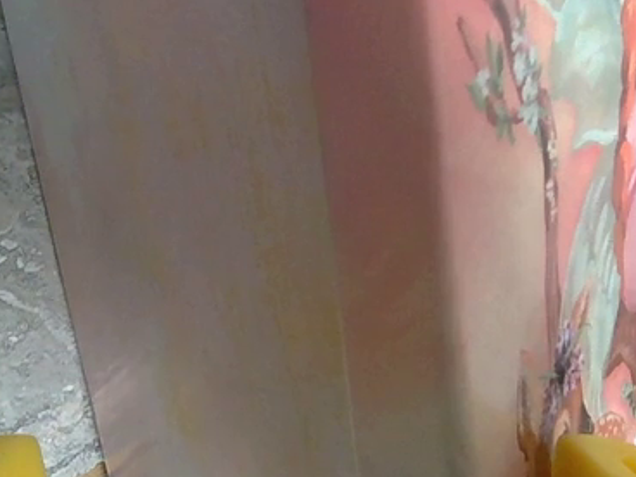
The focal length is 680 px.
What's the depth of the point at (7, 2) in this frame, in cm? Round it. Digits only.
11
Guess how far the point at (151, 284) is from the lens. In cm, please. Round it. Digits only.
10
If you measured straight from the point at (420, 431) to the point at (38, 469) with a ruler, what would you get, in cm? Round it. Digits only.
5
